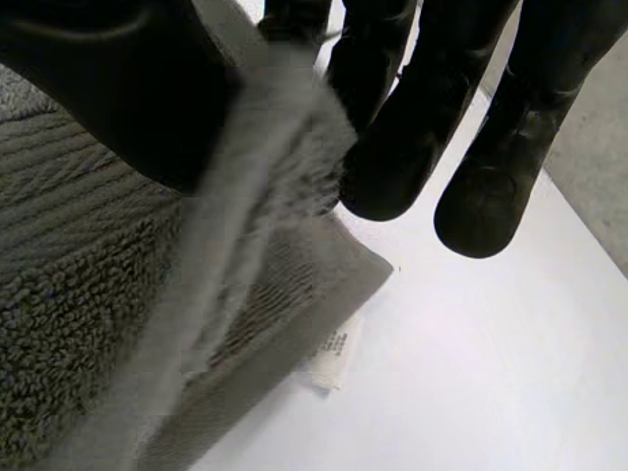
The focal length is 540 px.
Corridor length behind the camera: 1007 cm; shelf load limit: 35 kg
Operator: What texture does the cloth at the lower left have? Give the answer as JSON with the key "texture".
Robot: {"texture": "looped terry"}
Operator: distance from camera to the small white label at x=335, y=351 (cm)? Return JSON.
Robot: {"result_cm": 24}
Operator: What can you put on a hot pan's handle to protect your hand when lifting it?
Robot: An oven mitt or pot holder
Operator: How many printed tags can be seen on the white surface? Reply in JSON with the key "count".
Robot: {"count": 1}
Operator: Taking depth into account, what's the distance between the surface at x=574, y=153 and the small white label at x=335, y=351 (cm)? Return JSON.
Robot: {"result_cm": 45}
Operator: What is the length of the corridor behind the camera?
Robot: The corridor behind the camera is 1007 cm long.
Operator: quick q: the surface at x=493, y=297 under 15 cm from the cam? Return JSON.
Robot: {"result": false}
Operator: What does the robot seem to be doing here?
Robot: Handling or folding a towel
